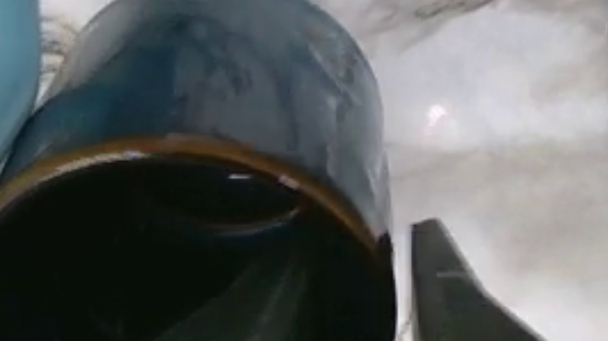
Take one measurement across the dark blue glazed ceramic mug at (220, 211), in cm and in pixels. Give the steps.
Real size ~ 5.6 cm
Endpoints: (7, 163), (388, 249)
Size in the image = sqrt((388 - 7)**2 + (249 - 163)**2) = 391 px
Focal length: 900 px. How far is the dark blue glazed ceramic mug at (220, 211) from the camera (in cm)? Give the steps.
Depth = focal length * real size / size in the image = 900 * 5.6 / 391 = 12.9 cm
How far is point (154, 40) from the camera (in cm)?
15.1
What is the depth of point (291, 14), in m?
0.180
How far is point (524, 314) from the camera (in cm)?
22.4
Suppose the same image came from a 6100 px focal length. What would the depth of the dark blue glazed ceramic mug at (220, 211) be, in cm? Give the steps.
Depth = focal length * real size / size in the image = 6100 * 5.6 / 391 = 87.4 cm
